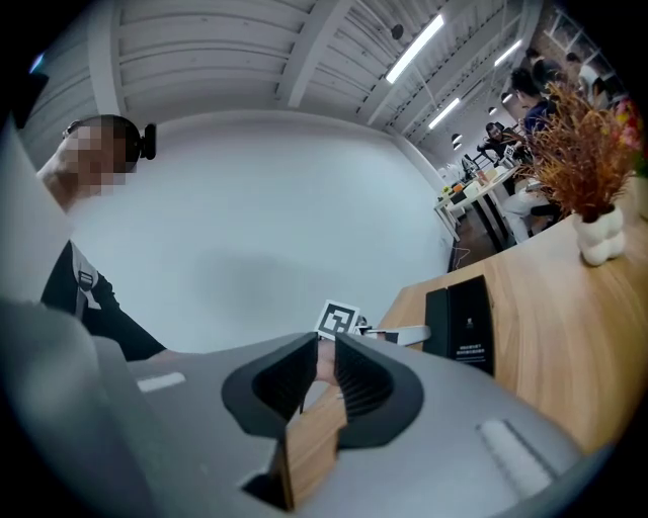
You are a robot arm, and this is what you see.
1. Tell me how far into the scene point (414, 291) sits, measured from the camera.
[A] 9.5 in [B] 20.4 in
B
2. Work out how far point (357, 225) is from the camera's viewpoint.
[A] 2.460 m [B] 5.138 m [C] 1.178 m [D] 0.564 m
C
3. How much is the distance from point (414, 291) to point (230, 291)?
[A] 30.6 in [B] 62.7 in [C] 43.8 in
A
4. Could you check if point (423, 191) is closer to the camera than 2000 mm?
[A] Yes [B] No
B
